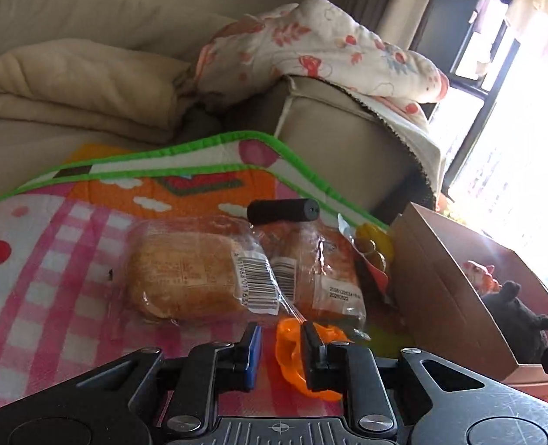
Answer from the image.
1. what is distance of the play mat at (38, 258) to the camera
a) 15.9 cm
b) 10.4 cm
a) 15.9 cm
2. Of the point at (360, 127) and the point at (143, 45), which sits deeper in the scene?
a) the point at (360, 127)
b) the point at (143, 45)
b) the point at (143, 45)
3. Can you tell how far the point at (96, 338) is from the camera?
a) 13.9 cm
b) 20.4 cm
a) 13.9 cm
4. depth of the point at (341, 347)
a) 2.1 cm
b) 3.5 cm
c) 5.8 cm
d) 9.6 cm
d) 9.6 cm
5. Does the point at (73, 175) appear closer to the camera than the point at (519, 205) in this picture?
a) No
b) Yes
b) Yes
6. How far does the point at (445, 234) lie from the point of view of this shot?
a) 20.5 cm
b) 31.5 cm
b) 31.5 cm
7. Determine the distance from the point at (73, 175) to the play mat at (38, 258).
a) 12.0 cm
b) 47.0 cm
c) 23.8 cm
a) 12.0 cm
